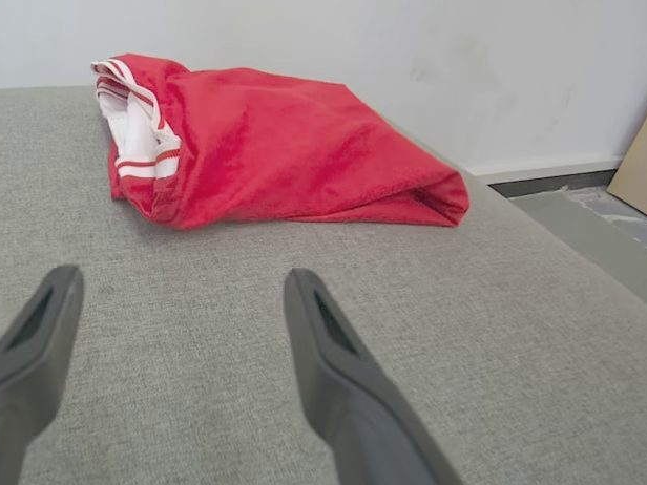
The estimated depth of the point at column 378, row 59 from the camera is 31.1 inches.
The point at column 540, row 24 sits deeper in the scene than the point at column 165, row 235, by 25.0 inches.
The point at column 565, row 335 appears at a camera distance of 11.3 inches.
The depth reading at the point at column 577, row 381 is 10.3 inches.
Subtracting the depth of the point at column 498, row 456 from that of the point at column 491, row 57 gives 26.4 inches.
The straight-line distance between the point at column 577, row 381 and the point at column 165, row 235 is 7.8 inches.
